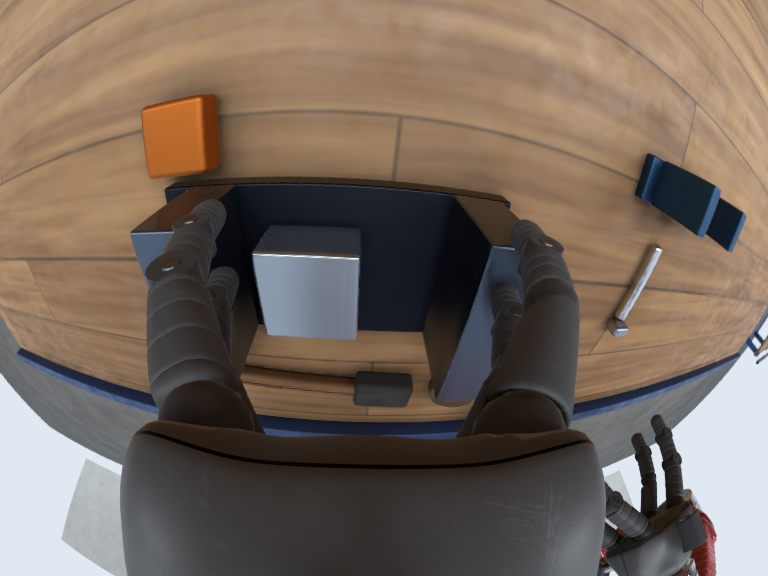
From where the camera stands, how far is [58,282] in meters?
0.239

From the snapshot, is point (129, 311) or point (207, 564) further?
point (129, 311)

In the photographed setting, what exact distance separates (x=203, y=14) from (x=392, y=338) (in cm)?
35.4

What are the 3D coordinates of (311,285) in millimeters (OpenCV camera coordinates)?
(-48, -2, 190)

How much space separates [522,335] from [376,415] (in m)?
0.396

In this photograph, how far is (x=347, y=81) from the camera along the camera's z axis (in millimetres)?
168

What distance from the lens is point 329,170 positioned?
0.680ft

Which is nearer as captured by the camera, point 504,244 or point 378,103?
point 504,244

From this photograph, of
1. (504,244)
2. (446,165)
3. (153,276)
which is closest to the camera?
(153,276)

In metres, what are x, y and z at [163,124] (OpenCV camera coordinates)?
(-0.157, -0.117, 0.145)

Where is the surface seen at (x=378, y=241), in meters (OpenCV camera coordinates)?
(-0.004, -0.036, 0.223)

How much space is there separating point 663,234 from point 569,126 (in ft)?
0.717

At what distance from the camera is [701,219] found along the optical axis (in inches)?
5.72

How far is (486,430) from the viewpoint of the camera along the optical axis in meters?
0.046

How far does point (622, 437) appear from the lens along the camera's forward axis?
11.676 feet

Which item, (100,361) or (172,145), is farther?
(100,361)

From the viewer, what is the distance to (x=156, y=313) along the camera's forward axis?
2.11 inches

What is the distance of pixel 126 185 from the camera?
18.9 centimetres

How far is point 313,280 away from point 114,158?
0.235m

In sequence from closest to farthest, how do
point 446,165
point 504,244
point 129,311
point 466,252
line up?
point 504,244 < point 466,252 < point 446,165 < point 129,311

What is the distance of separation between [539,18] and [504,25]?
34 mm

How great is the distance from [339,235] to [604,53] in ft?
0.916

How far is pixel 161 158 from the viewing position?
0.159 metres
